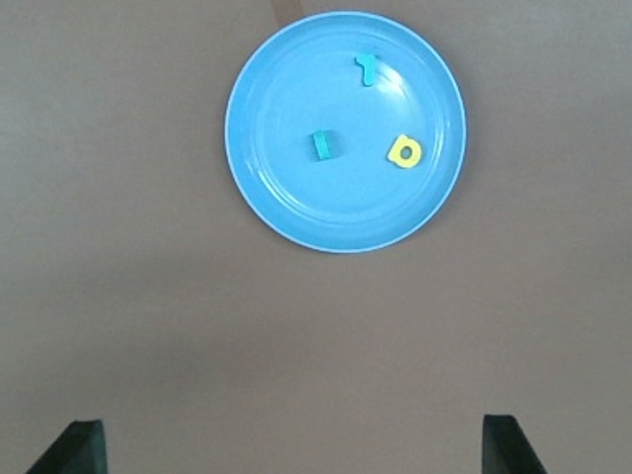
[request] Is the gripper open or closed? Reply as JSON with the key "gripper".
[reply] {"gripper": "open"}
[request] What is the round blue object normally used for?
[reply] serving food
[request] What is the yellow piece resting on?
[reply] a blue plate
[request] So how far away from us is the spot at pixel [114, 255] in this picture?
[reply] 57.1 centimetres
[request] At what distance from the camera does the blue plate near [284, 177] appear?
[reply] 54.4 centimetres
